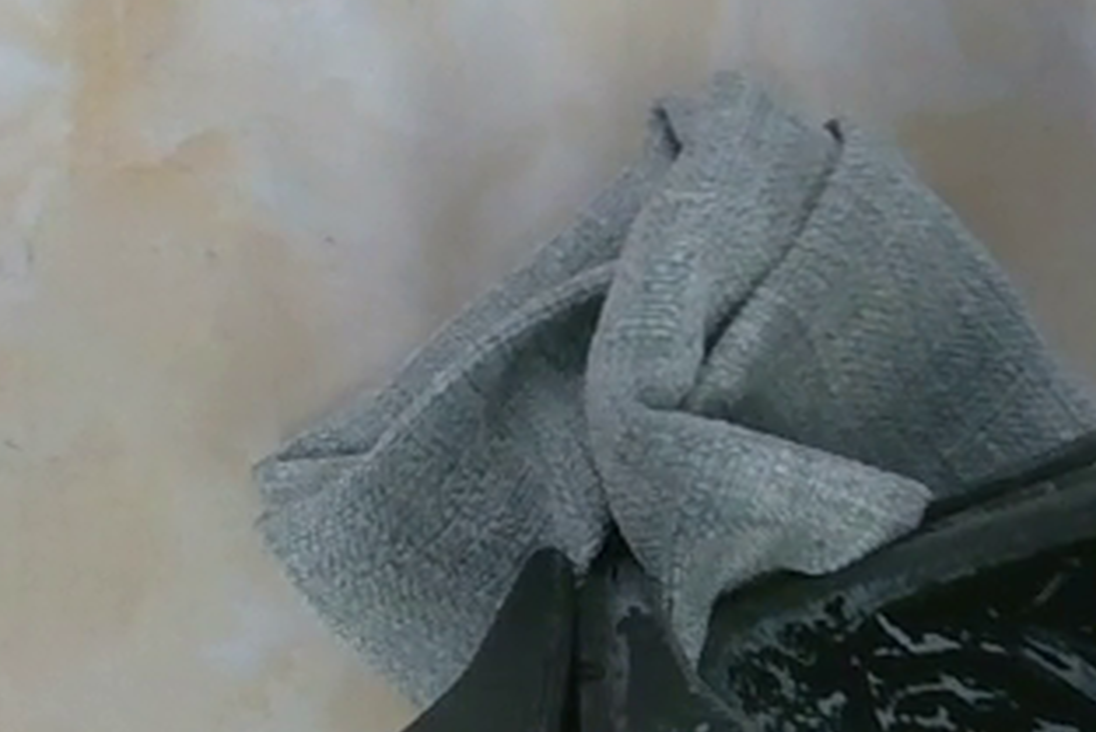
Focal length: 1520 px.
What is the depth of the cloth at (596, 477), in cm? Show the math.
Real size: about 7.9 cm
Edge pixels: (363, 654), (947, 212)
Size in pixels = sqrt((947 - 363)^2 + (654 - 212)^2) = 732 px
Distance = focal length * real size / size in pixels = 1520 * 7.9 / 732 = 16.4 cm
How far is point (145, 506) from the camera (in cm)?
17.1
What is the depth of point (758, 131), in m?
0.163
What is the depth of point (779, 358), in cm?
15.6
